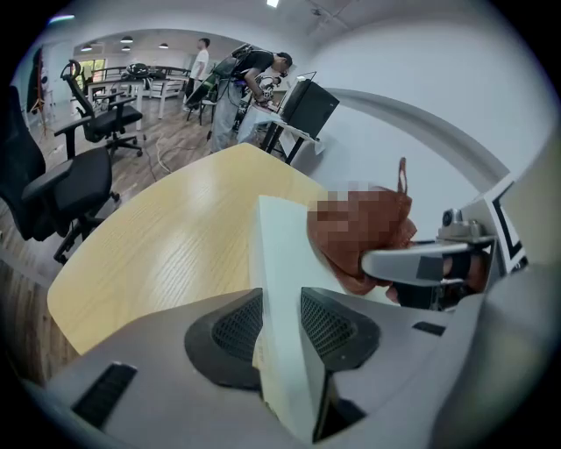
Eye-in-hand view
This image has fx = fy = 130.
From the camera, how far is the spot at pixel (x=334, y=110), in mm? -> 1455
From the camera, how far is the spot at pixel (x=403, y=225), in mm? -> 99
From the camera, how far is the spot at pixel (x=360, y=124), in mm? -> 1079
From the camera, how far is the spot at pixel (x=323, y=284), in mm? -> 130
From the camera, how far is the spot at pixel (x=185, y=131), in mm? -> 1644
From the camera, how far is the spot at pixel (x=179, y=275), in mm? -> 119
